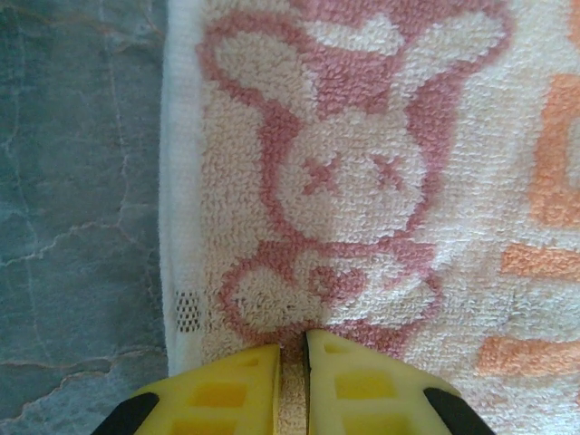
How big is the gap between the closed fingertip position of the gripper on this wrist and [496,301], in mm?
58

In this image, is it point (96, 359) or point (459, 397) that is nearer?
point (459, 397)

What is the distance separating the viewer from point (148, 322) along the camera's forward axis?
8.9cm

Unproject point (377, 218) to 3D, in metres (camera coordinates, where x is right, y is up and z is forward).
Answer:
(0.022, 0.000, 0.087)

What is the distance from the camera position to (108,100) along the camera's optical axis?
7.5cm

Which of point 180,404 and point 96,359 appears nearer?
point 180,404

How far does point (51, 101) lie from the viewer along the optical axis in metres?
0.073

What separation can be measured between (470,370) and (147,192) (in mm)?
101

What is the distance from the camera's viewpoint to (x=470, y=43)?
8.0cm

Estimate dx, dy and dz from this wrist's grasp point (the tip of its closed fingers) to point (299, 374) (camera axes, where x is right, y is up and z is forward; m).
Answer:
(0.003, -0.007, 0.001)

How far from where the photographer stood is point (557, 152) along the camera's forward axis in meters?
0.089

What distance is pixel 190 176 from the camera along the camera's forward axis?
8.0 centimetres

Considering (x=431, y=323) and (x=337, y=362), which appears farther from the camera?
(x=431, y=323)

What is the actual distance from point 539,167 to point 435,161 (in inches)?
1.12

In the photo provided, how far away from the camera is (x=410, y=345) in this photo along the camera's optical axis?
97 mm

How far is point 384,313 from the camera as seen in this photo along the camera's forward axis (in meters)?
0.094

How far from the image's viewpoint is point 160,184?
0.264 ft

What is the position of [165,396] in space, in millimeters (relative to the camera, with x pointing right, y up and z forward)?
(-22, -32, 64)

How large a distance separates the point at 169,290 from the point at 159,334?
0.54 inches

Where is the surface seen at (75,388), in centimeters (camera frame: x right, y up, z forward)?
(-5.4, -4.4, 9.1)

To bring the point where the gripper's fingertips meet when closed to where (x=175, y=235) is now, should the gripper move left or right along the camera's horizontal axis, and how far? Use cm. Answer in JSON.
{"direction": "left", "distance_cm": 2.7}

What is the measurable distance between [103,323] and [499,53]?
11.4 centimetres

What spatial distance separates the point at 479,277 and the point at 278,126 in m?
0.067

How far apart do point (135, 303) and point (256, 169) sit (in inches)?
1.74
